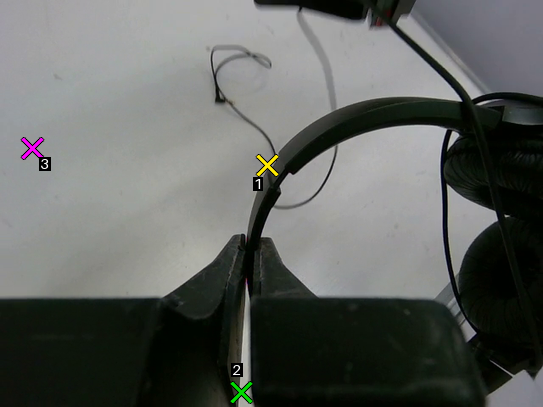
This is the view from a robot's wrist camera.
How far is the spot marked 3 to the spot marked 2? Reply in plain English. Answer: I get 36.9cm.
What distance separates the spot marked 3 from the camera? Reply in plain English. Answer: I'd estimate 39.0cm.
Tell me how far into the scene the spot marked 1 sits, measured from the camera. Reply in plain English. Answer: Maybe 45.4cm.
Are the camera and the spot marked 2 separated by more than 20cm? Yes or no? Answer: yes
